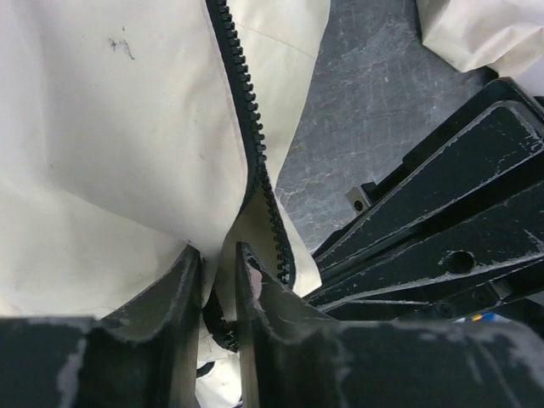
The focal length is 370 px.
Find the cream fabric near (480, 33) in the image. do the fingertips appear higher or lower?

lower

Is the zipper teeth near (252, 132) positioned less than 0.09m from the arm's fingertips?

yep

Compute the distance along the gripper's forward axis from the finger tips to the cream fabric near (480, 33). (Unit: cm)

about 27.7cm

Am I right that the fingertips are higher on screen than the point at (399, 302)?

yep

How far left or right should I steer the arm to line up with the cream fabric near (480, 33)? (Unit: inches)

right 10.2in

